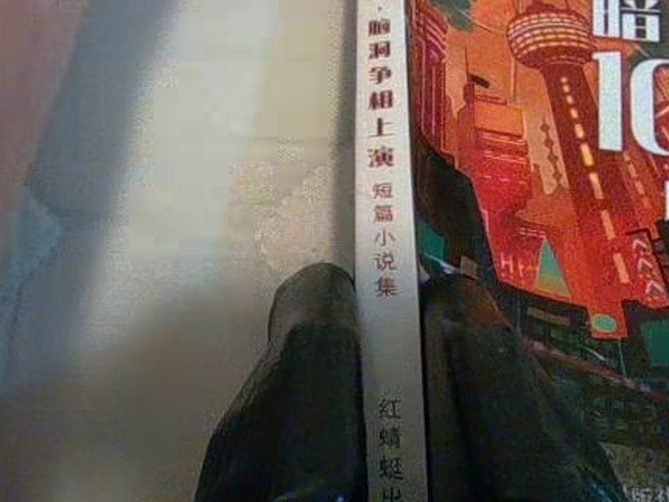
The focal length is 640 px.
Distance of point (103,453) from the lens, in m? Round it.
0.10

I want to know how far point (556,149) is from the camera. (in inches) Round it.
5

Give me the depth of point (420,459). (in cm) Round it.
8

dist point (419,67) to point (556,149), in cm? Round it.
3

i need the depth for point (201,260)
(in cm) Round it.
11

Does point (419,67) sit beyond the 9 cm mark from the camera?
yes

